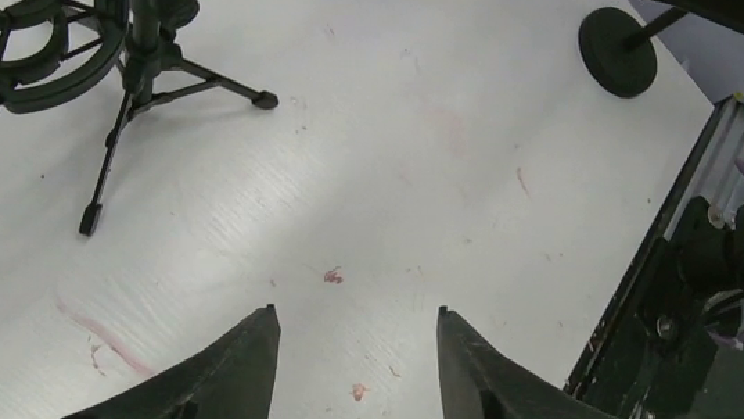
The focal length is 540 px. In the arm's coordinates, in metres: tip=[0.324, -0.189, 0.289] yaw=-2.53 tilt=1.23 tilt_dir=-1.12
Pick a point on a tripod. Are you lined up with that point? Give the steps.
Tripod: pixel (162, 9)
Going straight down, the gripper lands at: (215, 390)
Offset right in the image ≈ -0.064 m
Offset up in the image ≈ 0.173 m
Image right, in the arm's axes = (cos(yaw), sin(yaw)) = (cos(-2.53), sin(-2.53)) = (-0.819, -0.574)
Image up, in the arm's axes = (-sin(yaw), cos(yaw)) = (0.574, -0.819)
Move = offset right × image right + offset up × image up = -0.064 × (-0.819, -0.574) + 0.173 × (0.574, -0.819) = (0.152, -0.105) m
New position = tip + move = (0.324, -0.189) + (0.152, -0.105) = (0.476, -0.294) m
Length of the move = √(0.152² + (-0.105)²) = 0.185 m
Lined up (within 0.02 m)? 0.185 ≥ 0.02, so no
